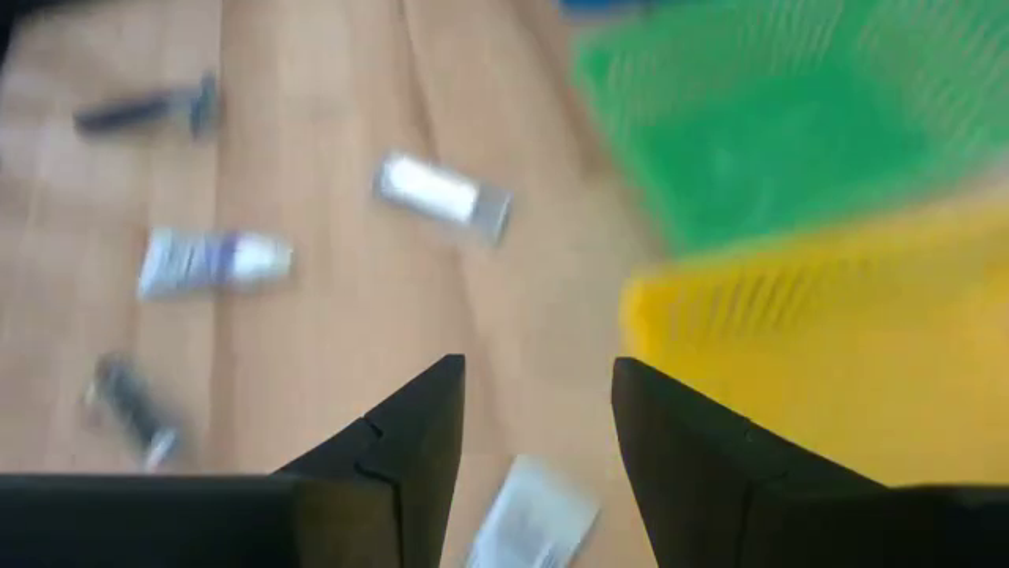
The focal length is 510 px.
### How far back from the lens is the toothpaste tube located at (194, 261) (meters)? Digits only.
0.278

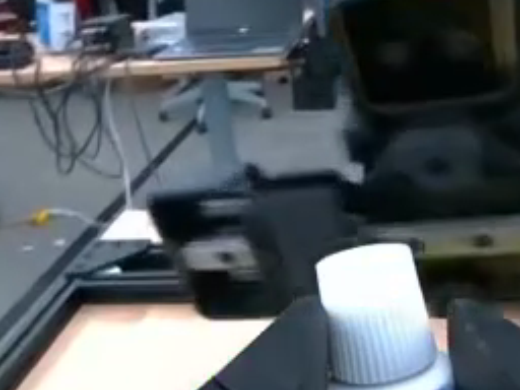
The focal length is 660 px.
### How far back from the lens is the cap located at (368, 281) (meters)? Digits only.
0.098

